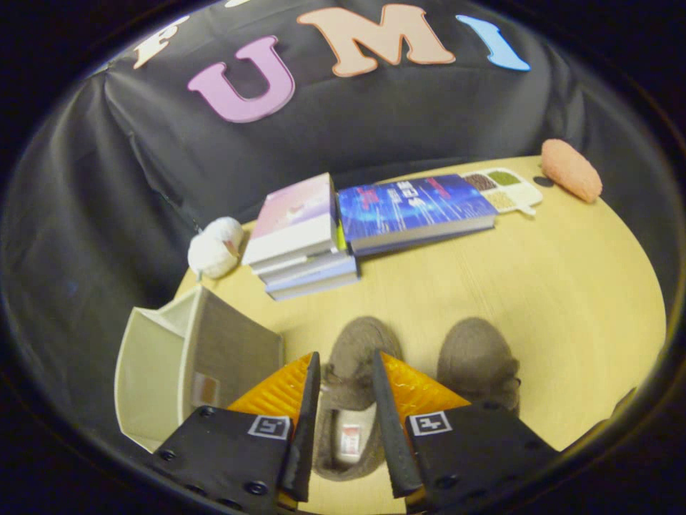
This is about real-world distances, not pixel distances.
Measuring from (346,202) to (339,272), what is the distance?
0.555 feet

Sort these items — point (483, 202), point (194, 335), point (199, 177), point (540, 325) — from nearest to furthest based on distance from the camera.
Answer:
point (194, 335) → point (540, 325) → point (483, 202) → point (199, 177)

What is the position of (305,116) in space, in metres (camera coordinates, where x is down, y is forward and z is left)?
(-0.459, 0.544, 0.108)

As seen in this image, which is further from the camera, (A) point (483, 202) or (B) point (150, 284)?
(B) point (150, 284)

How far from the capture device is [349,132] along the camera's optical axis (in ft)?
1.939

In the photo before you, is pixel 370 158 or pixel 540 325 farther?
pixel 370 158

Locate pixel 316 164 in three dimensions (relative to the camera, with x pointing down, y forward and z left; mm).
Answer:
(-329, 671, 84)

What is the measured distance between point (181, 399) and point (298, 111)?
2.389 feet

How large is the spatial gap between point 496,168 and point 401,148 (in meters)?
0.293

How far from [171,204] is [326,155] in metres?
0.599

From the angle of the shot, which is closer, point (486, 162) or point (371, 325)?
point (371, 325)

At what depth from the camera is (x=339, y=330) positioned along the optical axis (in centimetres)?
32.8

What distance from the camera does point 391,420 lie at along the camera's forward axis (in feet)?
0.216

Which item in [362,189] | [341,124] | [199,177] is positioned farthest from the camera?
[199,177]

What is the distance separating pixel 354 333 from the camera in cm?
25.8

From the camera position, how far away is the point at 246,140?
587 mm

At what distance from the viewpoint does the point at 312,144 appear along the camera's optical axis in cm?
62.0

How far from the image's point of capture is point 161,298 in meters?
0.600

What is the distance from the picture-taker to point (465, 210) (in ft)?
1.150

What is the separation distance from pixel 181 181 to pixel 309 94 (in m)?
0.545

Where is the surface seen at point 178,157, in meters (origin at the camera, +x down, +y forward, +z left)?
(-0.399, 0.580, 0.561)

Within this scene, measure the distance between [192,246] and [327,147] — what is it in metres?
0.486

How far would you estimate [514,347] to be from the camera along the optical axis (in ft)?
0.699
